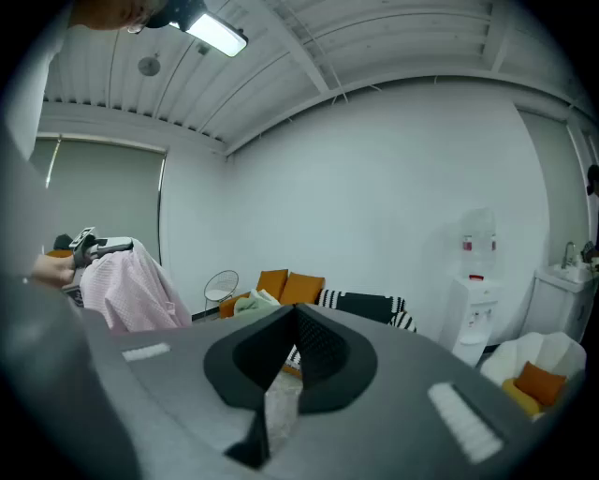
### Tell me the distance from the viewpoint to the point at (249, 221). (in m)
About 2.157 meters

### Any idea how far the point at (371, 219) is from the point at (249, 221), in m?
About 1.711 meters

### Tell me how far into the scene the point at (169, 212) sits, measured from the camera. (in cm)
About 167.9 centimeters

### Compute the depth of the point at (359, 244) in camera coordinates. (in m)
About 1.292 meters

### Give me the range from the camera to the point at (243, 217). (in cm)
About 223.4 centimeters

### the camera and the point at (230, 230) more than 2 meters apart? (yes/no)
Yes

